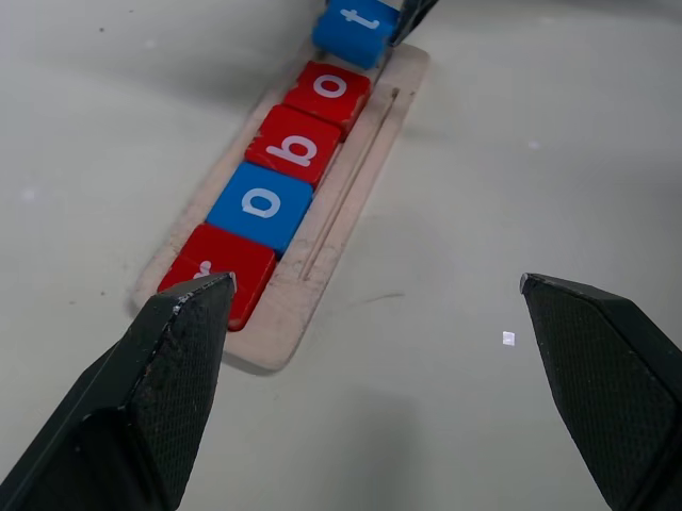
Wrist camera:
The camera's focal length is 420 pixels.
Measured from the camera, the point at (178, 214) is 16.1 centimetres away.
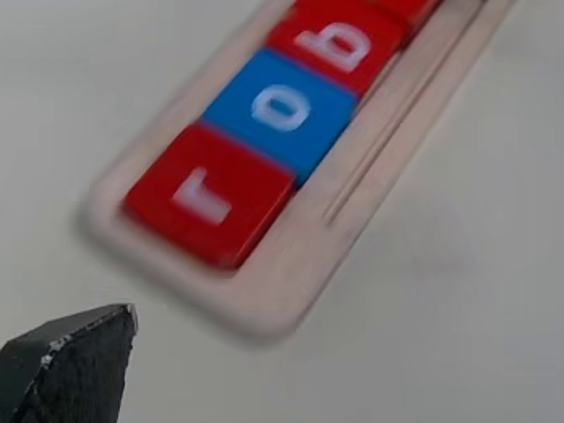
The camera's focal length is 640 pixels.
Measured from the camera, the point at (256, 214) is 15.2 centimetres away.
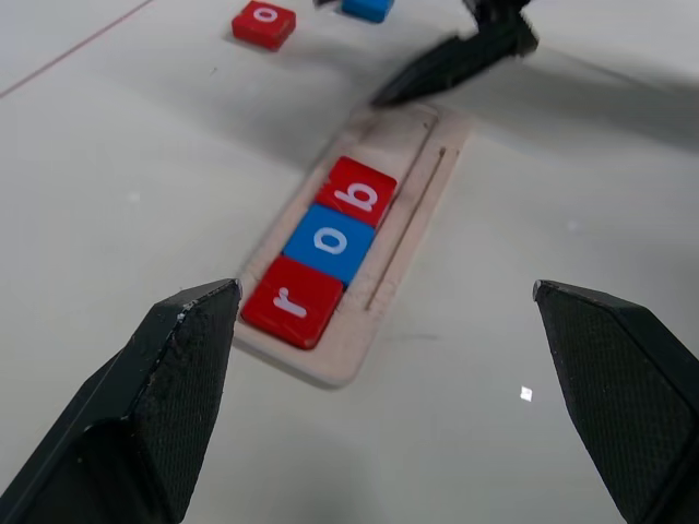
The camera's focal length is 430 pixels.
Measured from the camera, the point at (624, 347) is 7.0 centimetres away.
